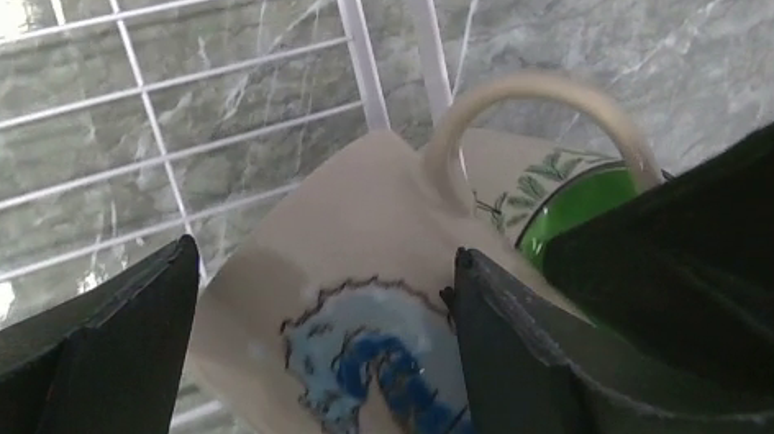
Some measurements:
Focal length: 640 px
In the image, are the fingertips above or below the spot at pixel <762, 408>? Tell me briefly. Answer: The fingertips appear above the spot at pixel <762, 408> in the image.
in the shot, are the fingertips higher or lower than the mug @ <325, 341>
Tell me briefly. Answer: The fingertips are higher in the shot.
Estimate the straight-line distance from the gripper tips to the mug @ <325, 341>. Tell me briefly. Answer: My estimate: 19 millimetres.
